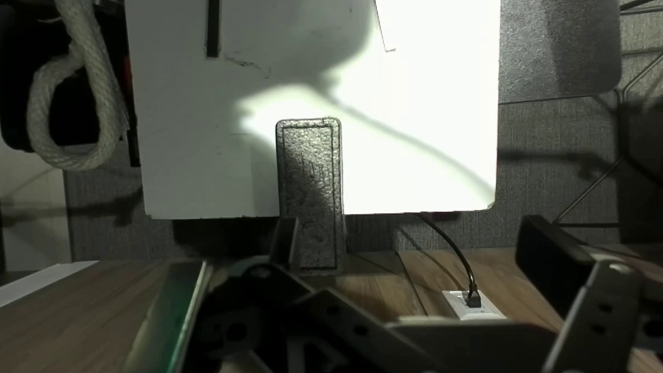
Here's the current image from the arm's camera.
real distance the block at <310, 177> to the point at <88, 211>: 1218 mm
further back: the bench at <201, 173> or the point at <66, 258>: the point at <66, 258>
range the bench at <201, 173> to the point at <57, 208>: 1193 mm
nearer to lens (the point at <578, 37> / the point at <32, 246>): the point at <578, 37>
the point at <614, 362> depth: 72 mm
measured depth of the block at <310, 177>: 327 mm
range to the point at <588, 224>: 1182 mm
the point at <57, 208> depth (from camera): 1275 mm
